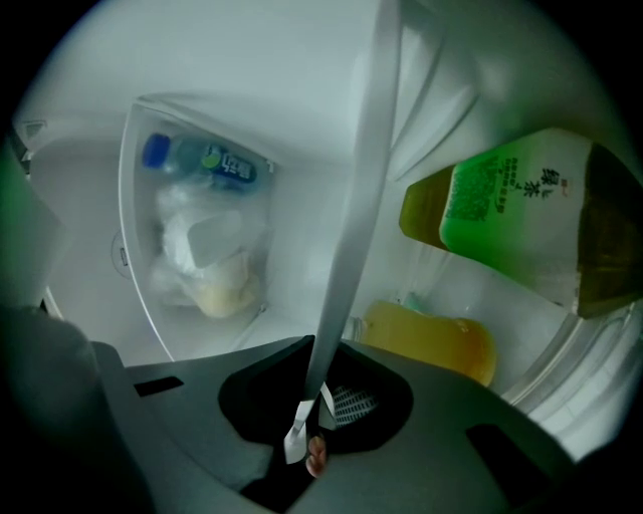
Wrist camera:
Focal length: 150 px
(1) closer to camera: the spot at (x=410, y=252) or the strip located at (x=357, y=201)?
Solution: The strip located at (x=357, y=201)
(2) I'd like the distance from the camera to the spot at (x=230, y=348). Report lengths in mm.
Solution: 272mm
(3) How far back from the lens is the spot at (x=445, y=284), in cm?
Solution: 20.5cm
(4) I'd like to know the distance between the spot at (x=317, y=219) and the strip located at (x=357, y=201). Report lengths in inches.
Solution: 10.7in
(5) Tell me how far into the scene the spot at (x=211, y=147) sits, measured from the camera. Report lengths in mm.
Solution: 143mm
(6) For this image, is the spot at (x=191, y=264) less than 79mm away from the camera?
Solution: No
